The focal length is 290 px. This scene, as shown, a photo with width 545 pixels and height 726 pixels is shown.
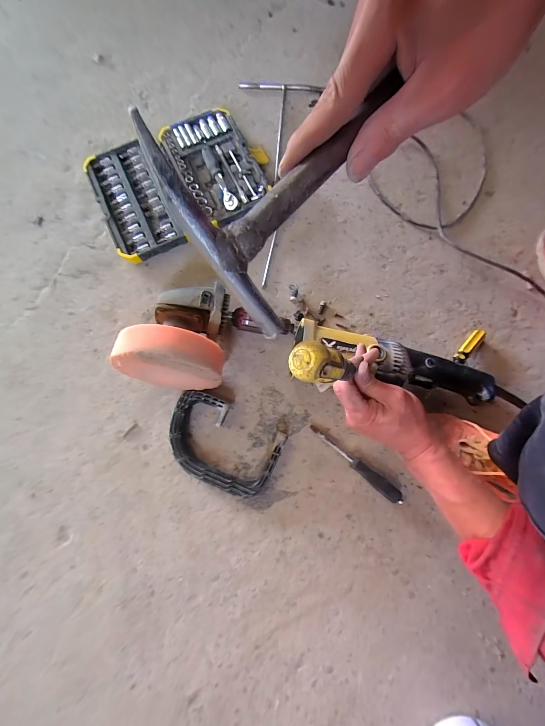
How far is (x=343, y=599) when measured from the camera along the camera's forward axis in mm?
430

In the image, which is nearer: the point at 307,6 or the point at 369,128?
the point at 369,128

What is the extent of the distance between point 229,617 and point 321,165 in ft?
1.83

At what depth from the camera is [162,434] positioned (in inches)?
18.72

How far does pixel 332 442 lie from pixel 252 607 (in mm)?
266

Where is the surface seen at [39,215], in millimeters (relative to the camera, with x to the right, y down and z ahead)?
(-453, -287, 566)

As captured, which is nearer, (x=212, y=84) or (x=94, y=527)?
(x=94, y=527)

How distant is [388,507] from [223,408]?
302mm

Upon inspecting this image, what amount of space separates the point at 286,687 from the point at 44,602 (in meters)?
0.37

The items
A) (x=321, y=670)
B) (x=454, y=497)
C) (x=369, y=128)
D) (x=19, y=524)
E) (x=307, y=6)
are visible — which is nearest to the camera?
(x=369, y=128)

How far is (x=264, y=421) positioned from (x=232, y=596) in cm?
25.6

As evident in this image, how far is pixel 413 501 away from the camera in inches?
18.13

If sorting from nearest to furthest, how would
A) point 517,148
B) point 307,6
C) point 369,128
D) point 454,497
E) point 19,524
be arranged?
point 369,128 → point 454,497 → point 19,524 → point 517,148 → point 307,6

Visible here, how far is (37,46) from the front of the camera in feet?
2.13

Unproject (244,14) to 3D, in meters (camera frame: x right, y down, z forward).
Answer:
(-0.064, -0.784, 0.653)

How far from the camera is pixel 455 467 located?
312 millimetres

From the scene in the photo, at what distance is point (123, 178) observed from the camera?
21.91 inches

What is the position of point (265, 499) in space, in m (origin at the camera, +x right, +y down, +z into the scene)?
(-0.012, 0.214, 0.456)

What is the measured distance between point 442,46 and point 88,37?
35.38 inches

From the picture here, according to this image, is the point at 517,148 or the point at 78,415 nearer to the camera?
the point at 78,415

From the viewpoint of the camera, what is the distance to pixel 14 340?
513 mm

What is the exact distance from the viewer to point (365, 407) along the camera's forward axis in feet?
1.05

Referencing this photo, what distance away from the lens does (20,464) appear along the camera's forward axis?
0.47 m
